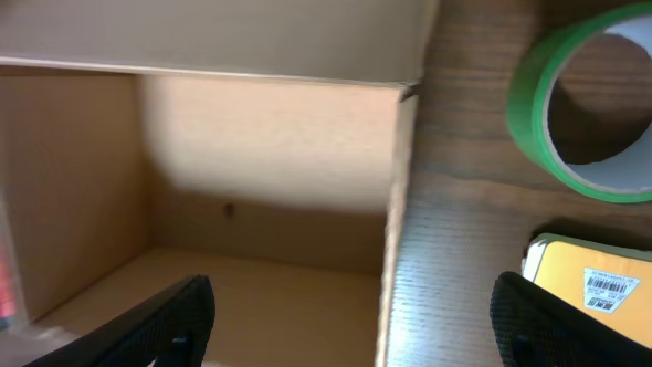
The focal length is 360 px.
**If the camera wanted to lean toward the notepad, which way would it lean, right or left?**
right

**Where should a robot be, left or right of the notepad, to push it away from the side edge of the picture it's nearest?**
right

